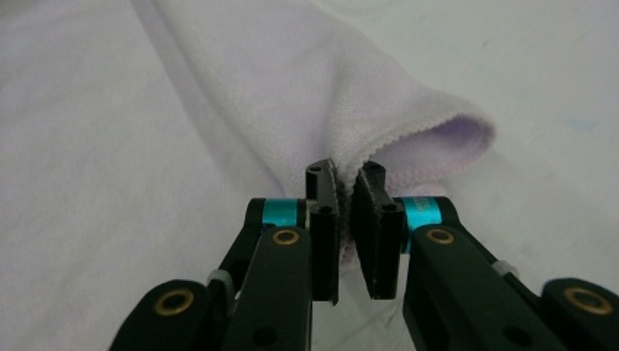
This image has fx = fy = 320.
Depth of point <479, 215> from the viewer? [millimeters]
Looks like 122 mm.

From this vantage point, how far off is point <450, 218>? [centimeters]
About 8.1 cm.

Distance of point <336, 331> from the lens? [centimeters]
The depth is 11.4 cm.

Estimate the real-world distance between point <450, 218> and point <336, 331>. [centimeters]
Roughly 6.2 cm in a straight line.

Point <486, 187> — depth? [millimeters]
Roughly 126 mm.

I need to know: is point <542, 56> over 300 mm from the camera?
no

